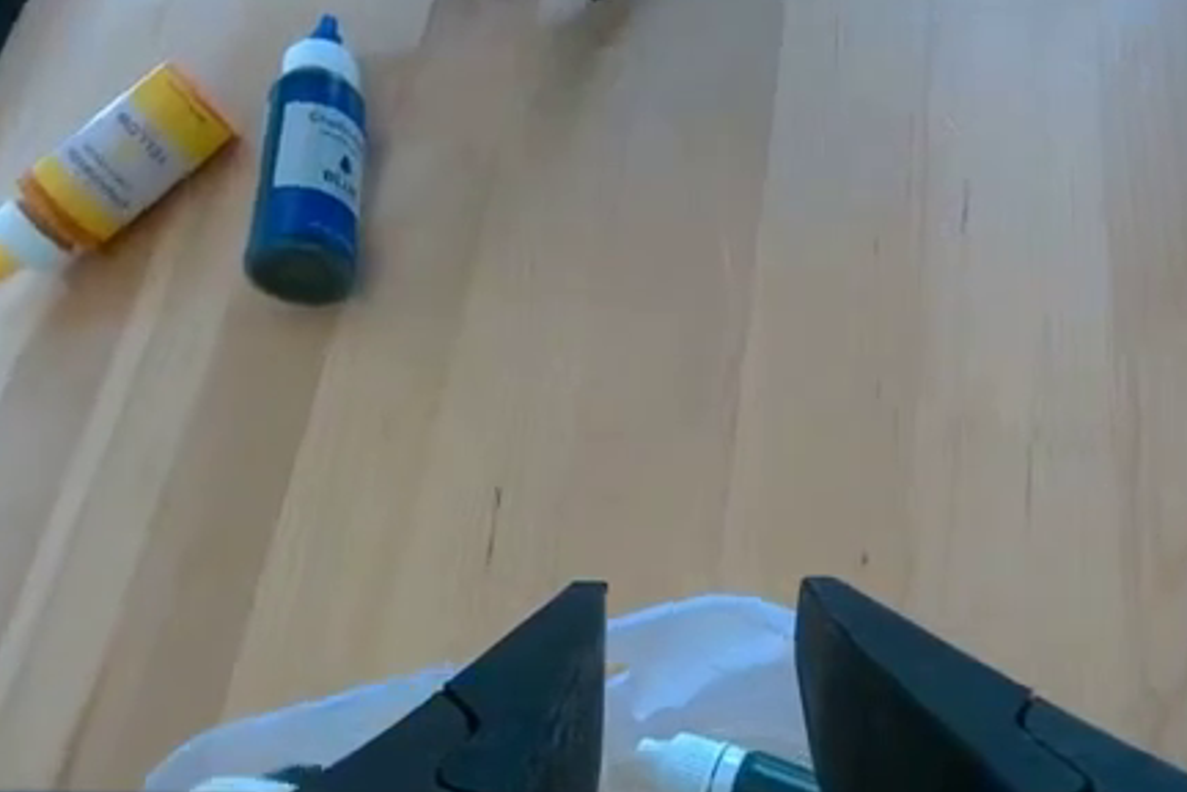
the small bottle at (300, 257) span across (cm): 3.3
